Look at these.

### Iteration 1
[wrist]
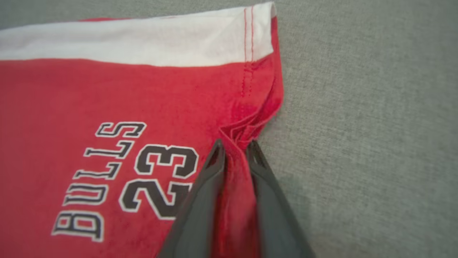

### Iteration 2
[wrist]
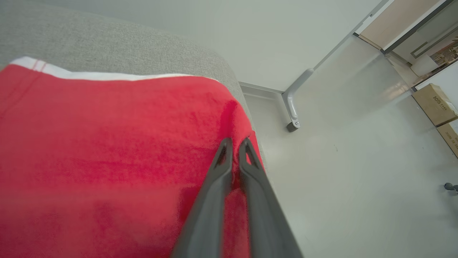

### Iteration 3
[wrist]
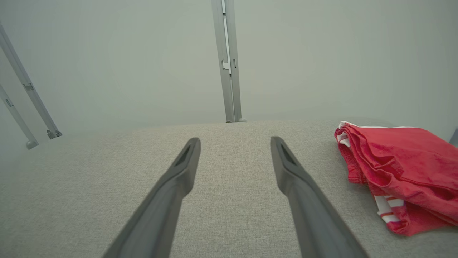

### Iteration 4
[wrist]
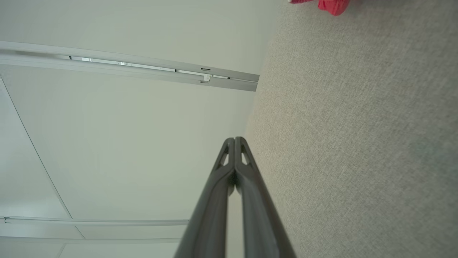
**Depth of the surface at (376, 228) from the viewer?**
12.9 cm

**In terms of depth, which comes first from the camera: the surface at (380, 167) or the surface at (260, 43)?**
the surface at (380, 167)

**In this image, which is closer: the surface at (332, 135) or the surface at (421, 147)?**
the surface at (421, 147)

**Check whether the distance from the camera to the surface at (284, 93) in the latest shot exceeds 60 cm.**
nope

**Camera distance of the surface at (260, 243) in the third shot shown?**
19.5 cm

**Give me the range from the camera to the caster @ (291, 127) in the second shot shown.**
86.6 cm

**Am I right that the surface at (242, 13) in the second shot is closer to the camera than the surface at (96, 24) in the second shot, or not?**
nope

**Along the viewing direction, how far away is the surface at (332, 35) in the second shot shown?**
59.5 cm

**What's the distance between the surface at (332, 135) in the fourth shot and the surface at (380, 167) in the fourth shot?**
5.4 cm

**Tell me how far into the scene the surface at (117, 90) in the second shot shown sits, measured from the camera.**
15.9 cm

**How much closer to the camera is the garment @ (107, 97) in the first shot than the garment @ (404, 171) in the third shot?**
8.9 cm

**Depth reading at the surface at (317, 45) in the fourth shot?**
22.3 cm

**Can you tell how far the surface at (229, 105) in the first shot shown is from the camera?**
9.9 cm

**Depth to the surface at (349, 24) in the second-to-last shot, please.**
52.0 cm

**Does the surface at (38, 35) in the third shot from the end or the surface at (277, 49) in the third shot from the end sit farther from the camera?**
the surface at (277, 49) in the third shot from the end

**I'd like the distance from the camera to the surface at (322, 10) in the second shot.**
50.6 cm

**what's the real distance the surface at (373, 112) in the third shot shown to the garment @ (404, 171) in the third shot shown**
57.8 cm

